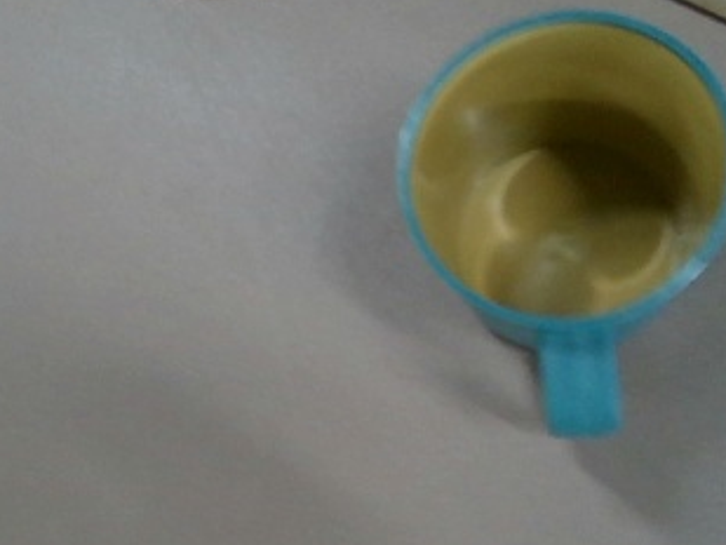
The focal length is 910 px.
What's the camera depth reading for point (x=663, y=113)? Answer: about 27.2 cm
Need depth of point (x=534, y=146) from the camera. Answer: about 32.6 cm
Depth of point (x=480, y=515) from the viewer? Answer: about 31.5 cm
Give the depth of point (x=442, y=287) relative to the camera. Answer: about 33.5 cm
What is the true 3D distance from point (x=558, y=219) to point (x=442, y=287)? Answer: about 4.6 cm
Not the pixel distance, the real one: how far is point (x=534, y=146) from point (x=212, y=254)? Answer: about 12.7 cm
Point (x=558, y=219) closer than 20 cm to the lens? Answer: no
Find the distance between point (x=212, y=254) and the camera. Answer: about 35.6 cm
